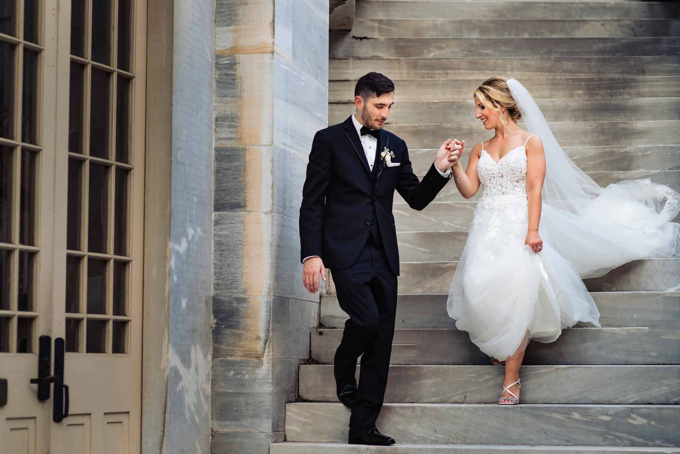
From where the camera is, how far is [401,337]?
5548 mm

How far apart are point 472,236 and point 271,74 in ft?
4.94

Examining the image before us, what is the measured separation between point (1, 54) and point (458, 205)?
3.88 metres

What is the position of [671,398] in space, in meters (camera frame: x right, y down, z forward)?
(1.83, 0.94, 5.07)

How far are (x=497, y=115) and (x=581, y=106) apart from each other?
11.0ft

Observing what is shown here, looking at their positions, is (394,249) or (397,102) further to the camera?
(397,102)

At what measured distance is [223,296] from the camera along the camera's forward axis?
5.19 metres

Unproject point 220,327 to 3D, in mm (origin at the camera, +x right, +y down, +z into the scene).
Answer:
(-670, 566, 5167)

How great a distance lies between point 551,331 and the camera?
5191 millimetres

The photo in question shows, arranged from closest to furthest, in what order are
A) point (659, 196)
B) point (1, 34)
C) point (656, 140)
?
point (1, 34)
point (659, 196)
point (656, 140)

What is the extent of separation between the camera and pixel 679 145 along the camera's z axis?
7.46 metres

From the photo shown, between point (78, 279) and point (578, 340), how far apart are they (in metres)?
2.87

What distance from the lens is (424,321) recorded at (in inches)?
226

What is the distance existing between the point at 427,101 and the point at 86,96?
460 cm

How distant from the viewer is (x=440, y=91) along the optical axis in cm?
884

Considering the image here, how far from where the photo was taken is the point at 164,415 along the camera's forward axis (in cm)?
467

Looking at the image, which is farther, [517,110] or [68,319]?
[517,110]

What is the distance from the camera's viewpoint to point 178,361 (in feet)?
15.7

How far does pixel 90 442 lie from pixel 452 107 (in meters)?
5.05

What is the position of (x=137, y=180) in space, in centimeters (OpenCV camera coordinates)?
(-104, -24, 472)

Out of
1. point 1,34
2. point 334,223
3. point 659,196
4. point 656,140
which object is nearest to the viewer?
point 1,34

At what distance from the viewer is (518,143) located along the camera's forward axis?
538 cm

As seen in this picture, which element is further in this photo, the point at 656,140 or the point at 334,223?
the point at 656,140
